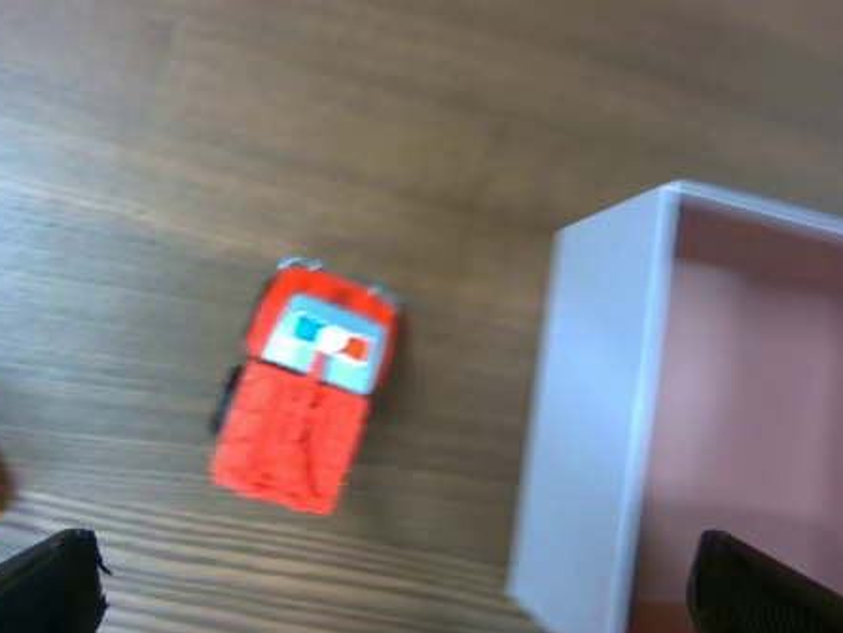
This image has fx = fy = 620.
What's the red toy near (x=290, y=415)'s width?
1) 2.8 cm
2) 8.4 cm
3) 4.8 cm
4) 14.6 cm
3)
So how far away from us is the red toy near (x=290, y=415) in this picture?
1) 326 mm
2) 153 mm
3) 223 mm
3)
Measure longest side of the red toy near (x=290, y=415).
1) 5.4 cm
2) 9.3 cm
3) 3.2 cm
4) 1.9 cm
2)
